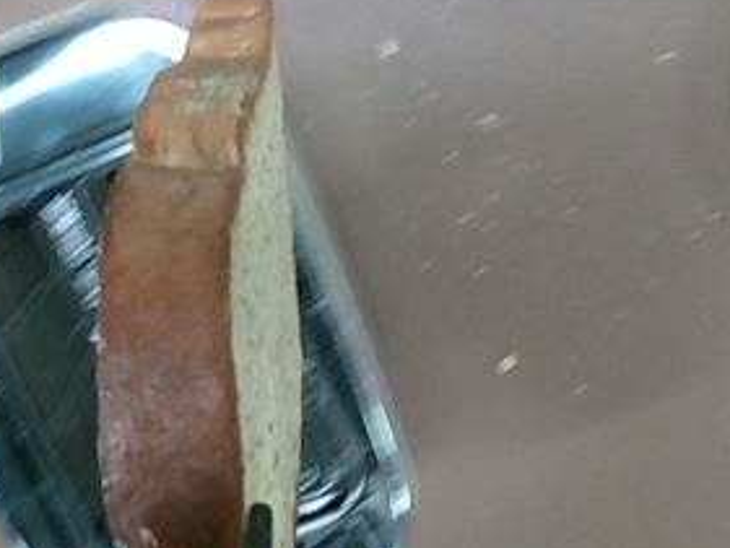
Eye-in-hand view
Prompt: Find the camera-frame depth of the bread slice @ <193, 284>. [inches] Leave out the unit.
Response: 5

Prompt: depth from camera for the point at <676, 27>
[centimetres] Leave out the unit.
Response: 53

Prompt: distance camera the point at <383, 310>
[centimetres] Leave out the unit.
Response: 56

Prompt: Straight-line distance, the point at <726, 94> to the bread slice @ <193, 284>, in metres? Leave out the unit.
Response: 0.47

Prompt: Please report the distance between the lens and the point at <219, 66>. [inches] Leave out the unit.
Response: 7

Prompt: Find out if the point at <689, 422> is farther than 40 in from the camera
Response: no

